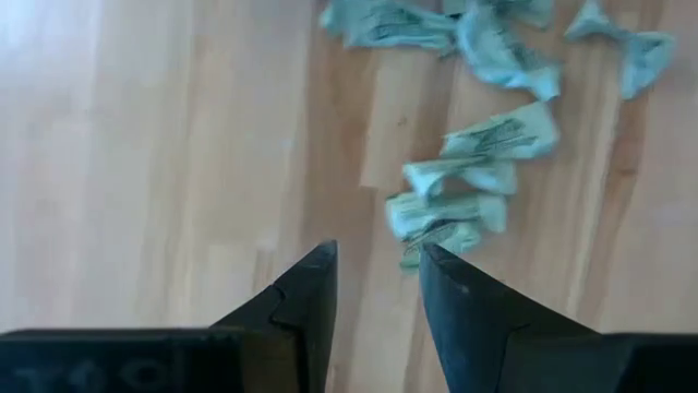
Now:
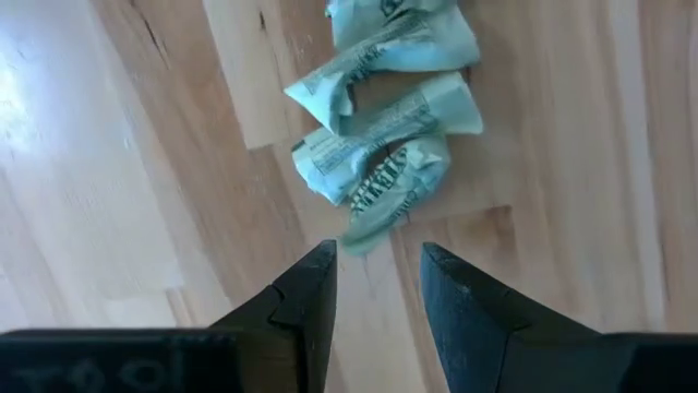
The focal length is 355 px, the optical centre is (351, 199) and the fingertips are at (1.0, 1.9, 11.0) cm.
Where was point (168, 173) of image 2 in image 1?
[302, 177]
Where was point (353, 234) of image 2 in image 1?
[405, 262]
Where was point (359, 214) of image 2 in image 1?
[412, 251]
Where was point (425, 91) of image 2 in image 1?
[480, 200]
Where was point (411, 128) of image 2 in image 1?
[465, 215]
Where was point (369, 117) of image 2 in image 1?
[445, 200]
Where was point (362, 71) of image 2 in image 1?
[453, 175]
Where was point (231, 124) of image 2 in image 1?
[358, 167]
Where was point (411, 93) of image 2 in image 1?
[472, 197]
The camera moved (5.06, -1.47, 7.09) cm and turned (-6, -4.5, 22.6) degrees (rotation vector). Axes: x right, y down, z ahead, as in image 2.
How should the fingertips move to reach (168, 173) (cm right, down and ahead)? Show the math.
Same point in image 1: (302, 177)
Lens distortion: small
With the camera's turn undone = (302, 177) rotated by (6, 4.5, -22.6) degrees = (317, 156)
Disparity in x = 317 - 168 = 149 px
Pixels from centre = 317 - 351 = -34 px
Depth = (focal length * move right - pixels from centre * move ahead) / disparity = (355 * 5.06 - (-34) * 7.09) / 149 = (1796.3 - (-241.06)) / 149 = 2037.36 / 149 = 13.7 cm
Right of the camera = (x - centre x) * depth / focal length = (168 - 351) * 13.7 / 355 = -7.1 cm
Down from the camera = (y - centre y) * depth / focal length = (173 - 199) * 13.7 / 355 = -1.0 cm
Offset = (right, down, depth) - fingertips = (-7.1, -1.0, 13.7) - (1.0, 1.9, 11.0) = (-8.1, -2.9, 2.7) cm
Would closing now pinch that exact spot? no
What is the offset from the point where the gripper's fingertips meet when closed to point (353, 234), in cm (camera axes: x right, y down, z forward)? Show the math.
Same point in image 1: (405, 262)
Lens distortion: small
With the camera's turn undone = (405, 262) rotated by (6, 4.5, -22.6) degrees = (446, 195)
Disparity in x = 446 - 353 = 93 px
Pixels from centre = 446 - 351 = 95 px
Depth = (focal length * move right - pixels from centre * move ahead) / disparity = (355 * 5.06 - 95 * 7.09) / 93 = (1796.3 - 673.55) / 93 = 1122.75 / 93 = 12.1 cm
Right of the camera = (x - centre x) * depth / focal length = (353 - 351) * 12.1 / 355 = 0.1 cm
Down from the camera = (y - centre y) * depth / focal length = (234 - 199) * 12.1 / 355 = 1.2 cm
Offset = (right, down, depth) - fingertips = (0.1, 1.2, 12.1) - (1.0, 1.9, 11.0) = (-0.9, -0.7, 1.1) cm
Would closing now pinch that exact spot? maybe
